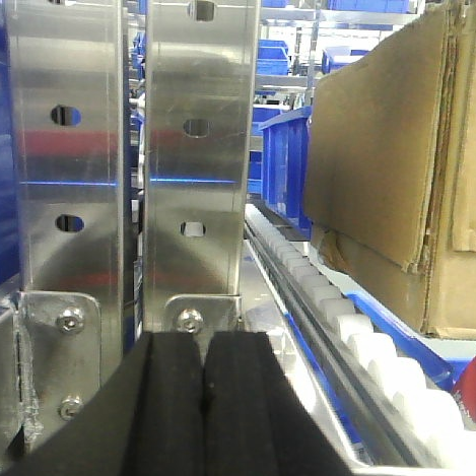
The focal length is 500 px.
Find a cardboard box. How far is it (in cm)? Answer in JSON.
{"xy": [416, 202], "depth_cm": 28.9}
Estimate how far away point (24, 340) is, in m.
0.248
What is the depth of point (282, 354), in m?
0.208
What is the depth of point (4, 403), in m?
0.242
